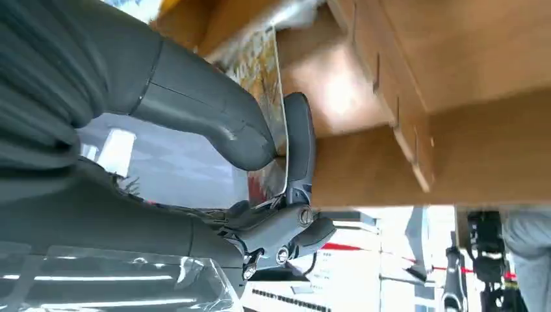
So is the spot at pixel <463, 106> further from the camera than 43 cm, would you say?
No.

Let me know the depth of the spot at pixel <358, 281>. A rough figure will do. Reply in plain English.
The spot at pixel <358, 281> sits about 491 cm away.

Any idea how far the spot at pixel <342, 144> is from the spot at pixel <149, 172>? A rough figure will do. Reply in plain English.
Around 400 cm, point to point.

what is distance of the spot at pixel <321, 149> to the camera
A rough figure will do. Reply in plain English.
The camera is 27 cm from the spot at pixel <321, 149>.

What's the as-the-crow-flies distance from the spot at pixel <463, 106> to the spot at pixel <440, 95>? A rough figure will do. Reply in plain English.
Close to 2 cm.

Work out which of the spot at pixel <349, 257> and the spot at pixel <149, 172> is closer to the camera. Reply in plain English.
The spot at pixel <149, 172>, by the look of it.

How far is the spot at pixel <321, 149> from the spot at pixel <358, 281>? A rough figure will do. Reply in plain English.
532 cm or so.

Could you figure out which of the spot at pixel <342, 144> and the spot at pixel <440, 95> is farther away? Reply in plain English.
My answer is the spot at pixel <342, 144>.

